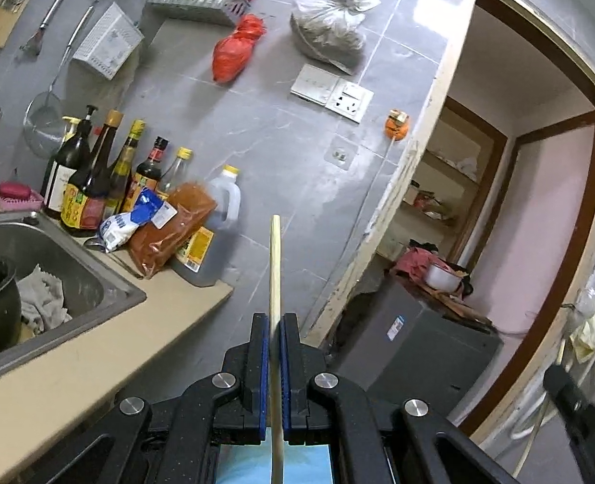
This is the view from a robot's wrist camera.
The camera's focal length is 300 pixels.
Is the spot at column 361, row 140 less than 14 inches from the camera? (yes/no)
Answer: No
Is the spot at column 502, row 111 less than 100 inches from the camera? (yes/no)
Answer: Yes
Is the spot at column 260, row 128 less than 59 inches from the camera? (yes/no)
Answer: Yes
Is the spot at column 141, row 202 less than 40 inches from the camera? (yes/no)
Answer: Yes
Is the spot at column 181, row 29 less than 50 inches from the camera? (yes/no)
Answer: Yes
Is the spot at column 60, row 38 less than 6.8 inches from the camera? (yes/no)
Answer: No
